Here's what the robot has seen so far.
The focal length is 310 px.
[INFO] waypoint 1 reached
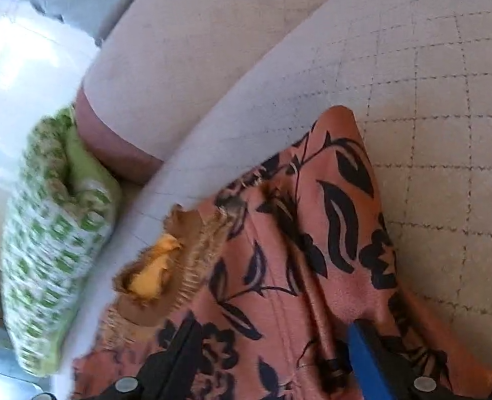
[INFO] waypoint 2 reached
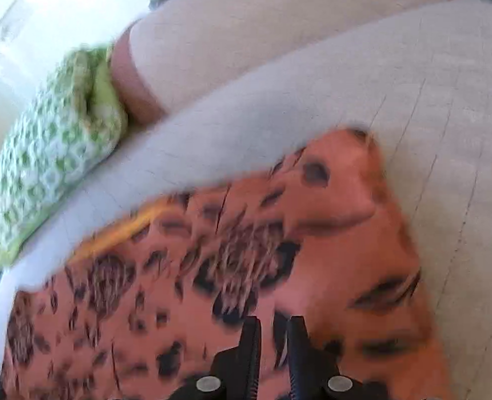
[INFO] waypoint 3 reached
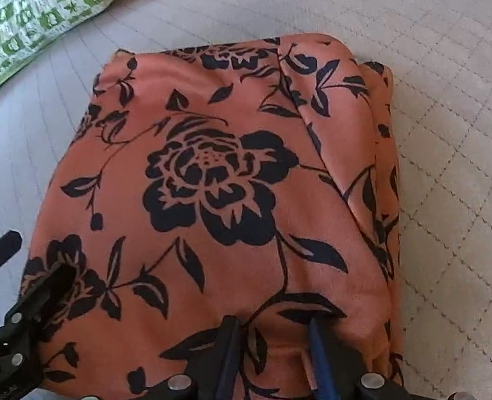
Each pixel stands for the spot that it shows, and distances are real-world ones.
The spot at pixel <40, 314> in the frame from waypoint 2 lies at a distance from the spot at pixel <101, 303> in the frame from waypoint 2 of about 13.6 cm.
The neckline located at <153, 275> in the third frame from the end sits 28.0 cm from the camera.
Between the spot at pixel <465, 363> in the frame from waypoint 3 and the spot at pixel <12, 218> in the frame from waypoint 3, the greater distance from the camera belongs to the spot at pixel <12, 218> in the frame from waypoint 3.
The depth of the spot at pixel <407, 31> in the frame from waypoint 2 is 36.4 cm.
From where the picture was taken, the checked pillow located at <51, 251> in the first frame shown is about 44.1 cm away.
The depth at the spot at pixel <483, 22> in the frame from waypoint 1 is 14.1 cm.
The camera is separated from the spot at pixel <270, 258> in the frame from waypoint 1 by 13.1 cm.
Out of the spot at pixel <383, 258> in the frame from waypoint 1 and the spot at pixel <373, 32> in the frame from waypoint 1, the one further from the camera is the spot at pixel <373, 32> in the frame from waypoint 1.
